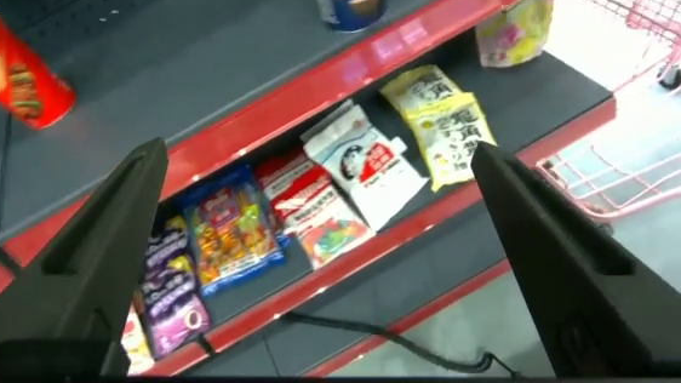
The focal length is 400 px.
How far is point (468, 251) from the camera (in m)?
1.043
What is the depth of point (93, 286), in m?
0.077
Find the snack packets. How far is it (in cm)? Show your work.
Pixel: (328, 194)
Endpoints: (298, 191), (344, 252)
Size in the image = √((344 − 298)² + (252 − 191)²) = 76 px
Physical size ≈ 14.1 cm
Distance = focal length × physical size ÷ size in the image = 400 × 14.1 ÷ 76 = 74.2 cm
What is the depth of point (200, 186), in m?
0.855
